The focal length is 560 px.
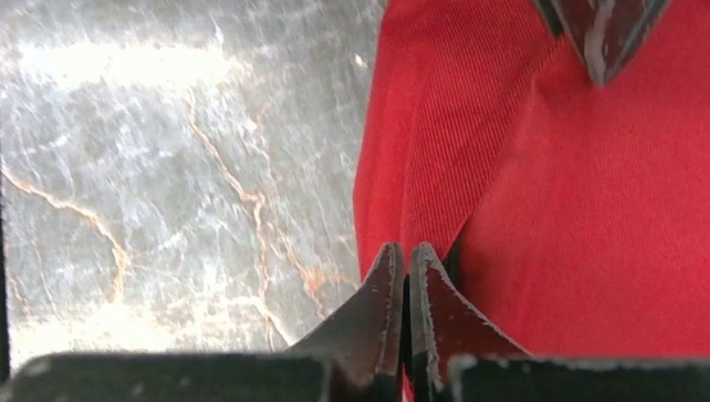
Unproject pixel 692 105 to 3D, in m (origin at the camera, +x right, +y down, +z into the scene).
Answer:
(0.121, -0.034, 0.186)

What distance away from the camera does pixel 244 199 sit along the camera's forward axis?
26.4 cm

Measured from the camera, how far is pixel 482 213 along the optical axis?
189mm

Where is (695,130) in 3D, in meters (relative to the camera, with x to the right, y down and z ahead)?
(0.122, -0.025, 0.186)

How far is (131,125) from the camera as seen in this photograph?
0.859 ft

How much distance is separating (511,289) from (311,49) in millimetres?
147

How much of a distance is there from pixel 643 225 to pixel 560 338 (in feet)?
0.164

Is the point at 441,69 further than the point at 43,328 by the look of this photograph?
No

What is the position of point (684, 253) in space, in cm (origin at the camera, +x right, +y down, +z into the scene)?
(12.1, 2.0, 19.2)

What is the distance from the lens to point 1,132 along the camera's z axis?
261 millimetres

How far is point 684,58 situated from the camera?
0.187 meters

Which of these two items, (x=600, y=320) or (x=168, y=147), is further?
(x=168, y=147)

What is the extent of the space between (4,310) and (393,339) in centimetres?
24.2

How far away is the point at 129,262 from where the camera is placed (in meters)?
0.264

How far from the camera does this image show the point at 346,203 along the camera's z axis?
265 mm

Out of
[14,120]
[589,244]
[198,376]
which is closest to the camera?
[198,376]

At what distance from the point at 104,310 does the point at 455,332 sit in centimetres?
22.2

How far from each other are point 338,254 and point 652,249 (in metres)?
0.138

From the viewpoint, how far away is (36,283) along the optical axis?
0.865ft

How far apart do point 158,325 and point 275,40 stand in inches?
5.58

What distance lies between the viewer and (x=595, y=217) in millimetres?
186

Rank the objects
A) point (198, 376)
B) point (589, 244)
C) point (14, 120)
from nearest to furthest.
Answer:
1. point (198, 376)
2. point (589, 244)
3. point (14, 120)

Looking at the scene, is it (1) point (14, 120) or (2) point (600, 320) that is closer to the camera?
(2) point (600, 320)
